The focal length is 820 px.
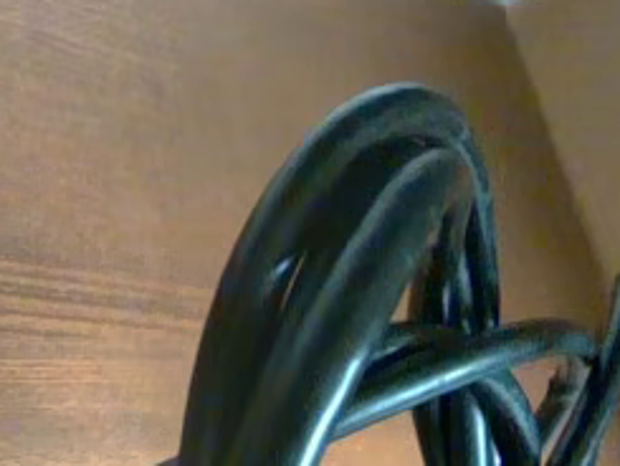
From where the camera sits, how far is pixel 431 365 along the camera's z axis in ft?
0.331

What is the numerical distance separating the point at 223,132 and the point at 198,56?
2.32 inches

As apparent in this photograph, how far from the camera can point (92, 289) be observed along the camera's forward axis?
0.410 m

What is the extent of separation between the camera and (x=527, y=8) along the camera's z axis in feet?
3.365

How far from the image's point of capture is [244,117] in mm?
569

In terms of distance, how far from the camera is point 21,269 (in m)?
0.384

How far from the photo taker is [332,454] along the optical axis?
19.29 inches

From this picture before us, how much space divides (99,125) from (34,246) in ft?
0.323

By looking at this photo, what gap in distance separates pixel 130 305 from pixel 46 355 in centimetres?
6.2

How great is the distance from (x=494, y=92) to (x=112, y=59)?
0.513m

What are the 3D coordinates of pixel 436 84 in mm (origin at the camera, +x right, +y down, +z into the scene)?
(114, -137, 810)

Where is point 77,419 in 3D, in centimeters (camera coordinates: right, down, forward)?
(-11.0, 8.7, 37.1)

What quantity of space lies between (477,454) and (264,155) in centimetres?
45.2

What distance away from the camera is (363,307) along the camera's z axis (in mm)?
74

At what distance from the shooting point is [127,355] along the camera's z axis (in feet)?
1.342

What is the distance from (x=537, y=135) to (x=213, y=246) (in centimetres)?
55.2

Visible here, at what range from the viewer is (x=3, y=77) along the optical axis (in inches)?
16.87

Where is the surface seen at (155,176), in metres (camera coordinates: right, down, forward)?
(-0.092, -0.033, 0.481)
